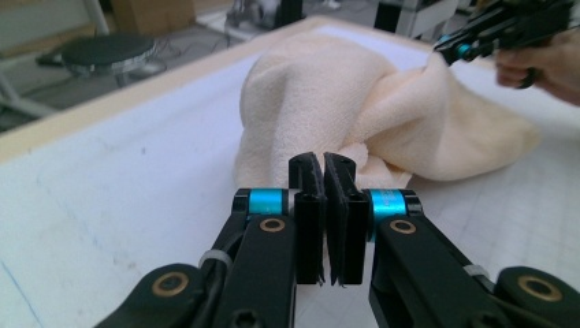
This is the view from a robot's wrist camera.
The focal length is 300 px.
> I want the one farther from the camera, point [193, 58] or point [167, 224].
point [193, 58]
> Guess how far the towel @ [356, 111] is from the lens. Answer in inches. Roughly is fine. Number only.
8
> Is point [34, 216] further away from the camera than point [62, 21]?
No.
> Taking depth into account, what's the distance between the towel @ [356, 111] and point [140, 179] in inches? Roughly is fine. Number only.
9
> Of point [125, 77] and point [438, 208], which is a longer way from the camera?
point [125, 77]
